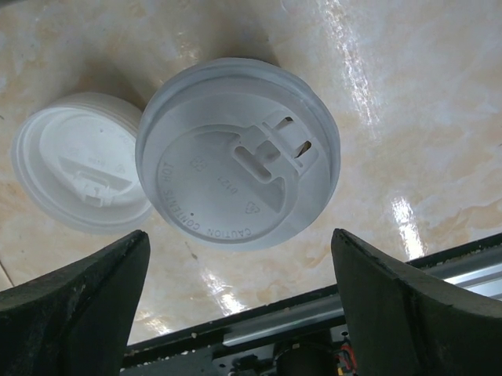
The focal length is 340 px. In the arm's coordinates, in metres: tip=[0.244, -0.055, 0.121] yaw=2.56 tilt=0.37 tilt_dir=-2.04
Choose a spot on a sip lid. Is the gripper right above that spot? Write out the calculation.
Sip lid: pixel (238, 153)
Where the gripper would land: (240, 228)
Gap right in the image ≈ -0.001 m
Gap up in the image ≈ 0.038 m
Image right, in the arm's axes = (cos(yaw), sin(yaw)) = (cos(2.56), sin(2.56)) = (-0.836, 0.549)
Image up, in the arm's axes = (-sin(yaw), cos(yaw)) = (-0.549, -0.836)
Move = gap right × image right + gap up × image up = -0.001 × (-0.836, 0.549) + 0.038 × (-0.549, -0.836) = (-0.020, -0.032) m
Target = tip + move = (0.244, -0.055) + (-0.020, -0.032) = (0.224, -0.087) m
Length of the move = √((-0.020)² + (-0.032)²) = 0.038 m
Lined up (within 0.02 m)? 0.038 ≥ 0.02, so no
